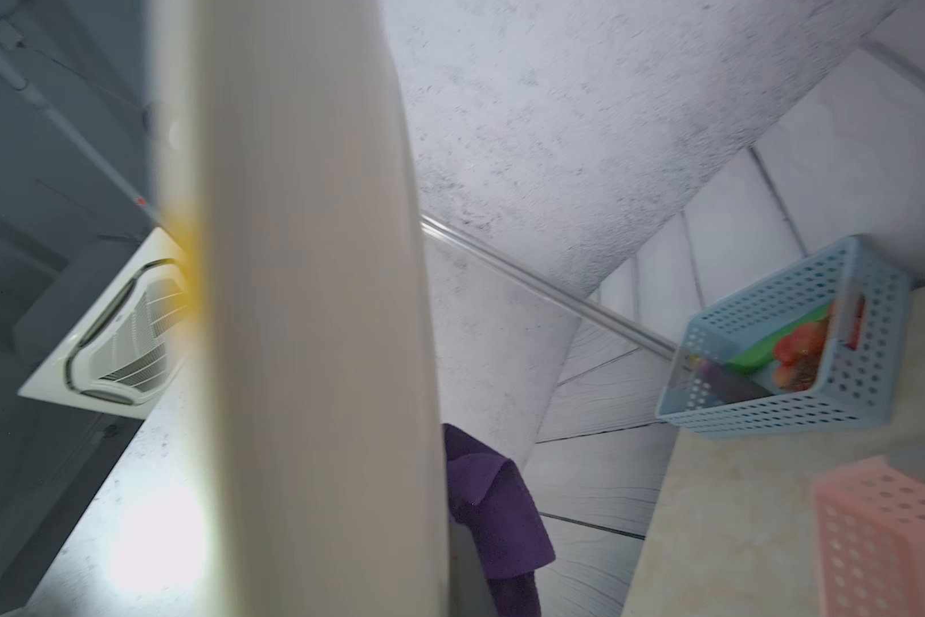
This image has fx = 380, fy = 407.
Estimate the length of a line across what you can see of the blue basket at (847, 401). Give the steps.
Real size ≈ 20.4 cm
Edge pixels: (779, 272), (790, 432)
Apparent size = √((790 − 779)² + (432 − 272)²) = 160 px
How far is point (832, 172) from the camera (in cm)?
42.3
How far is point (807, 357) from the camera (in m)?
0.475
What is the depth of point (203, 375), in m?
0.073
